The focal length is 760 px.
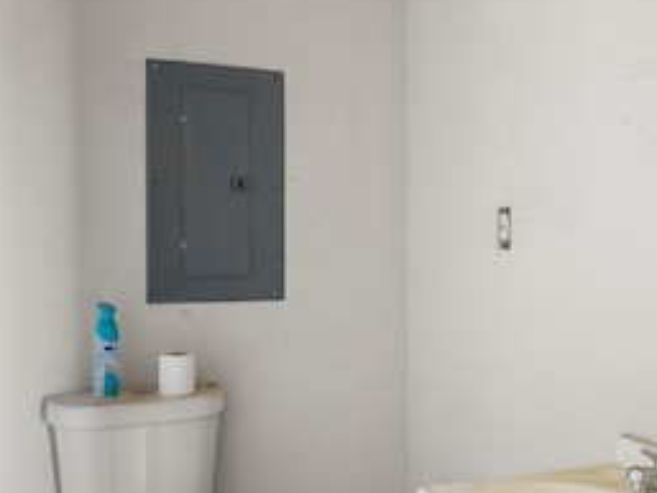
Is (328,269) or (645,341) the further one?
(328,269)

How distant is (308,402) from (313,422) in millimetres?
66

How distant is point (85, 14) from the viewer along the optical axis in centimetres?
218

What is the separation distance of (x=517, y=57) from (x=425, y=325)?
872 millimetres

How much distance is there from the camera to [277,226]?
7.56 feet

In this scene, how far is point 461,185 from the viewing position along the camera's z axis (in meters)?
2.02

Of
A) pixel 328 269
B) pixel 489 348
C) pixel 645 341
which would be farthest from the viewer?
pixel 328 269

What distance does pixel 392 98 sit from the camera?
2393 mm

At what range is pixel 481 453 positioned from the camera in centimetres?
191

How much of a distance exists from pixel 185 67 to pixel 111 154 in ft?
1.05

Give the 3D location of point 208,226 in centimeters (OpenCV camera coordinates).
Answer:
(-33, -6, 226)

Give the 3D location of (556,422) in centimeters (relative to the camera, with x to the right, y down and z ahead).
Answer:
(49, 38, 158)

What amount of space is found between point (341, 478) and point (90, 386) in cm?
78

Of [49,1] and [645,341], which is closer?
[645,341]

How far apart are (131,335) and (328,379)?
0.58 m

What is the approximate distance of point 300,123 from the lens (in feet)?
7.61

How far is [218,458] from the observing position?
2263 mm

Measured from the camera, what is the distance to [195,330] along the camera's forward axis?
2252mm

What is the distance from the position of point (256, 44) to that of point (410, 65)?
1.53 ft

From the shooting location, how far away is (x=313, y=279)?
7.65 ft

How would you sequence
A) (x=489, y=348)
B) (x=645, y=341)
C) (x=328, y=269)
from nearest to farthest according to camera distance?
(x=645, y=341) < (x=489, y=348) < (x=328, y=269)

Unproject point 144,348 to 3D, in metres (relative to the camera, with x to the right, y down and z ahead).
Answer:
(-0.49, 0.29, 2.20)
